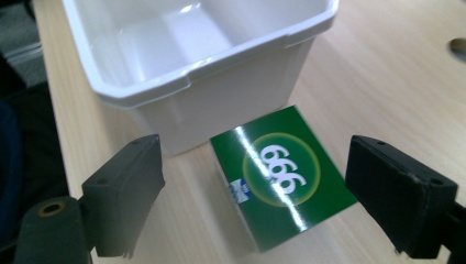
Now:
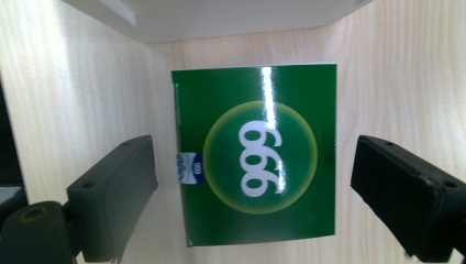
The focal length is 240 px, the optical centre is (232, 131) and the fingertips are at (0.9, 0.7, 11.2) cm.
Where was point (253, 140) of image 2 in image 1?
[271, 157]
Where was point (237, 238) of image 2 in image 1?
[285, 227]
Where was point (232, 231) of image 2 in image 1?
[280, 224]
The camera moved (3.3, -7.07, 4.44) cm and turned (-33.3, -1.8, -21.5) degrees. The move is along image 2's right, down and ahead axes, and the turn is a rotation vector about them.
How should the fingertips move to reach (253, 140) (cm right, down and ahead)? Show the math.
Match in image 1: (271, 157)
Lens distortion: small
Corrected for the turn = (271, 157) rotated by (33.3, 1.8, 21.5) degrees = (298, 28)
Shift in y = 28 - 140 = -112 px
Pixels from centre = 28 - 131 = -103 px
Depth = (focal length × move down - pixels from centre × move ahead) / shift = (240 × (-7.07) - (-103) × 4.44) / (-112) = (-1696.8 - (-457.32)) / (-112) = -1239.48 / (-112) = 11.1 cm
Right of the camera = (x - centre x) × depth / focal length = (253 - 232) × 11.1 / 240 = 1.0 cm
Down from the camera = (y - centre y) × depth / focal length = (140 - 131) × 11.1 / 240 = 0.4 cm
Offset = (right, down, depth) - fingertips = (1.0, 0.4, 11.1) - (0.9, 0.7, 11.2) = (0.1, -0.3, -0.1) cm
Would the fingertips close on that exact spot? yes
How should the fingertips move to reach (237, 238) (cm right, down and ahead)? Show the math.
Match in image 1: (285, 227)
Lens distortion: small
Corrected for the turn = (285, 227) rotated by (33.3, 1.8, 21.5) degrees = (278, 99)
Shift in y = 99 - 238 = -139 px
Pixels from centre = 99 - 131 = -32 px
Depth = (focal length × move down - pixels from centre × move ahead) / shift = (240 × (-7.07) - (-32) × 4.44) / (-139) = (-1696.8 - (-142.08)) / (-139) = -1554.72 / (-139) = 11.2 cm
Right of the camera = (x - centre x) × depth / focal length = (237 - 232) × 11.2 / 240 = 0.2 cm
Down from the camera = (y - centre y) × depth / focal length = (238 - 131) × 11.2 / 240 = 5.0 cm
Offset = (right, down, depth) - fingertips = (0.2, 5.0, 11.2) - (0.9, 0.7, 11.2) = (-0.7, 4.3, 0.0) cm
Would the fingertips close on that exact spot? no
